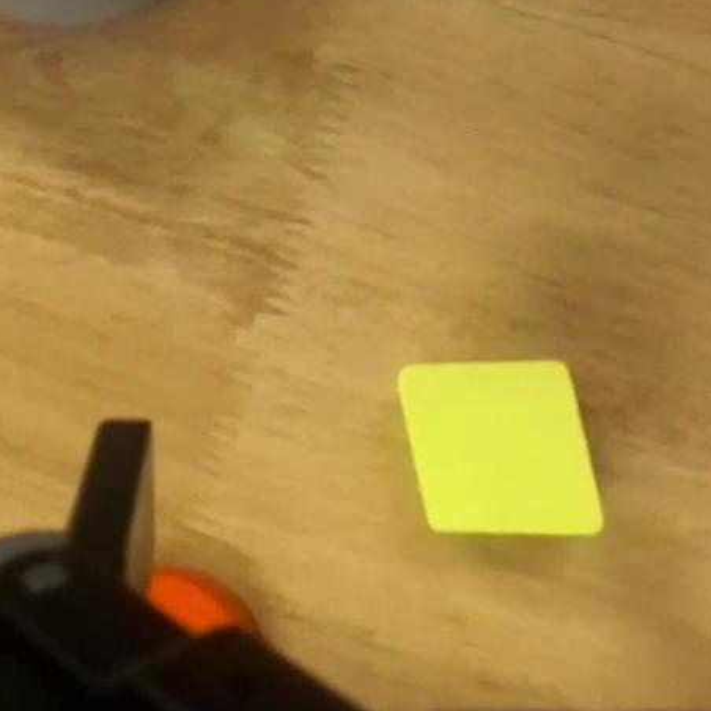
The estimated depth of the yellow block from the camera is 189 mm.
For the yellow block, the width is 28 mm.
